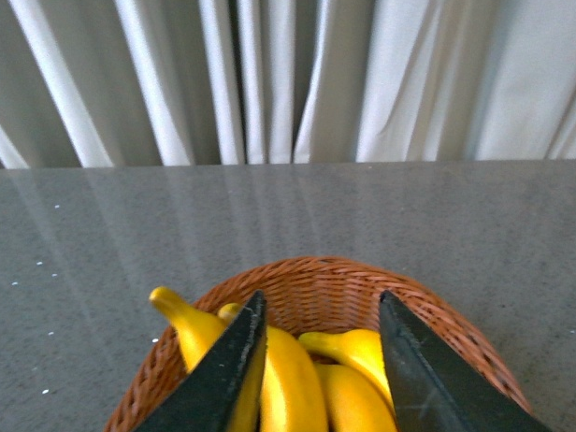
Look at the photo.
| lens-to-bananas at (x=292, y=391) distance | 22.9 cm |
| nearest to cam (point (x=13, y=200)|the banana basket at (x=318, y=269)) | the banana basket at (x=318, y=269) |
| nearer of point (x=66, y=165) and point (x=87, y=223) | point (x=87, y=223) |
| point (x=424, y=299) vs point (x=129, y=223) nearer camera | point (x=424, y=299) |
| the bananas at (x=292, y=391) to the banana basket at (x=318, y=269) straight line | 10.5 cm |
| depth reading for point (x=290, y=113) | 54.1 cm |
